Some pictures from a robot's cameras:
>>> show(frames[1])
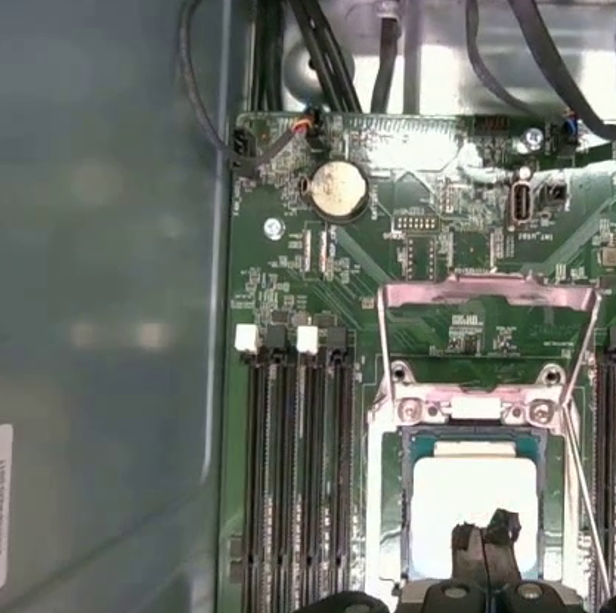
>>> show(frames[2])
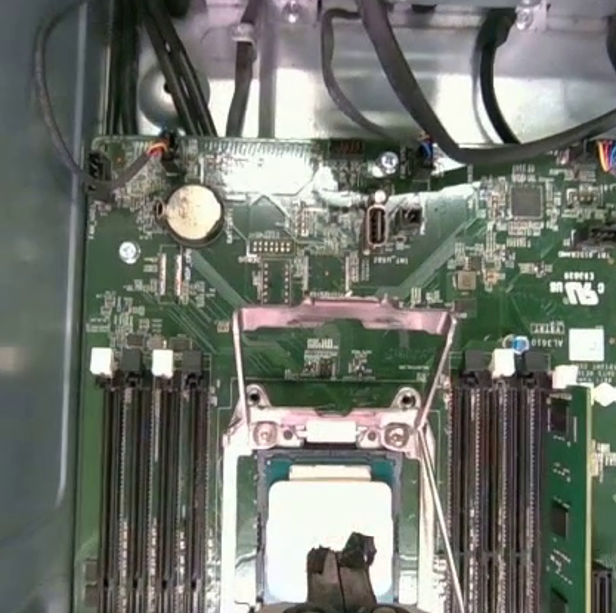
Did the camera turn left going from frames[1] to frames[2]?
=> no
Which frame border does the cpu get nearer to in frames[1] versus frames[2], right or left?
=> right
